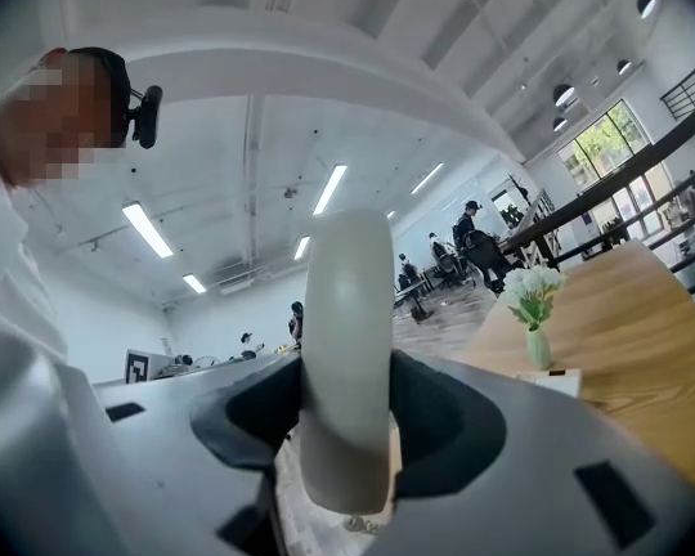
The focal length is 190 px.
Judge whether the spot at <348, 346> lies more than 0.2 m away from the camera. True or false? False
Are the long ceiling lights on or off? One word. On
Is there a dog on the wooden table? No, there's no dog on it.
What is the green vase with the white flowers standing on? The green vase is on the wooden table.
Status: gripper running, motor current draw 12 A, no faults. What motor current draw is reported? 12 A
